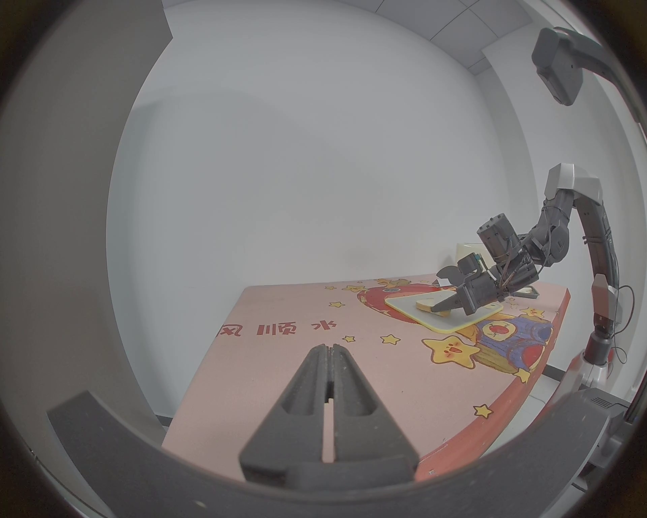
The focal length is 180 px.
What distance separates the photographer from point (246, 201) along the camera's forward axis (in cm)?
56.7

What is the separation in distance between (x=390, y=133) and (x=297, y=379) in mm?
961

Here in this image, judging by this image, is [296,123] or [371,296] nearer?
[371,296]

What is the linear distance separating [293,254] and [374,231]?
0.344 meters

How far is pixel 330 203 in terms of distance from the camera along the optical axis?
2.135 ft

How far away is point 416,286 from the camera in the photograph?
577 mm

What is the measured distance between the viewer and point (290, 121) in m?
0.577

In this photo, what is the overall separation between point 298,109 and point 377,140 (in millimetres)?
373

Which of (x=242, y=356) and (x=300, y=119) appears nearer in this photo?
(x=242, y=356)

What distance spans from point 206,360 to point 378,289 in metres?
0.504

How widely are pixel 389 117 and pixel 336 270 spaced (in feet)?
2.603

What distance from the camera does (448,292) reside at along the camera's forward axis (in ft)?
1.539

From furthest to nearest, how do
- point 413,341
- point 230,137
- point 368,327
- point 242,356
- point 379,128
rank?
point 379,128, point 230,137, point 368,327, point 413,341, point 242,356

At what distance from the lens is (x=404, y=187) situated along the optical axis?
2.416ft

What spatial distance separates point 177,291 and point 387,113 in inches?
47.46

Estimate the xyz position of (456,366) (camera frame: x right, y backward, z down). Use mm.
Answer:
(163, -168, 134)

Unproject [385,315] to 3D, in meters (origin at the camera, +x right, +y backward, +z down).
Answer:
(0.122, -0.348, 0.117)

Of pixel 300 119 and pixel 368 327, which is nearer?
pixel 368 327

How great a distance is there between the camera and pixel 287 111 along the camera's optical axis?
56.8 centimetres

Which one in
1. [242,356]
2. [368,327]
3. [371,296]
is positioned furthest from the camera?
[371,296]

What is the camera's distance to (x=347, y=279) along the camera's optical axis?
69.3cm

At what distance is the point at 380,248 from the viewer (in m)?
0.724

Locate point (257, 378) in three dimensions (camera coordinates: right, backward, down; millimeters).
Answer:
(-78, -165, 133)
